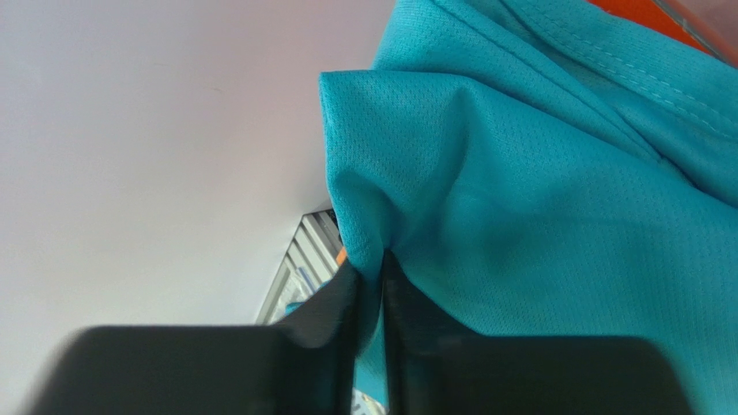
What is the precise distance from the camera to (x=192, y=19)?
0.649ft

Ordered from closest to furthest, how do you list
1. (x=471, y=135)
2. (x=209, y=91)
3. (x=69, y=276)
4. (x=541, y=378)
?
(x=541, y=378) → (x=471, y=135) → (x=209, y=91) → (x=69, y=276)

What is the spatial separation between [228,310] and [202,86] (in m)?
0.373

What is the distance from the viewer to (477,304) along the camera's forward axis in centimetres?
16.4

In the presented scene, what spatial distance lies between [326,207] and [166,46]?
0.254 meters

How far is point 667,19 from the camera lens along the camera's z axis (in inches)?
6.48

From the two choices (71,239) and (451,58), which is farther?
(71,239)

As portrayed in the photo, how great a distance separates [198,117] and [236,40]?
2.38 inches

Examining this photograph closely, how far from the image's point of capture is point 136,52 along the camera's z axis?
196 millimetres

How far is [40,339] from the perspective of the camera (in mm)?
346

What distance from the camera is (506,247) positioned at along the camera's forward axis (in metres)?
0.164

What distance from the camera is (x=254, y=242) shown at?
1.367 feet

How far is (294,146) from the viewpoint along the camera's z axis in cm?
32.2

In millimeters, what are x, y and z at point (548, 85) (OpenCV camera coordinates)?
(71, -51, 150)

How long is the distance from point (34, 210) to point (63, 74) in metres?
0.106

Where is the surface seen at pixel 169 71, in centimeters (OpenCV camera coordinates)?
(-11.8, -8.0, 21.4)

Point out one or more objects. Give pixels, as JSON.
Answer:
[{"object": "teal-blue cloth", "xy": [537, 217]}]

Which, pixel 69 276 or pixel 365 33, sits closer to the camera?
pixel 365 33
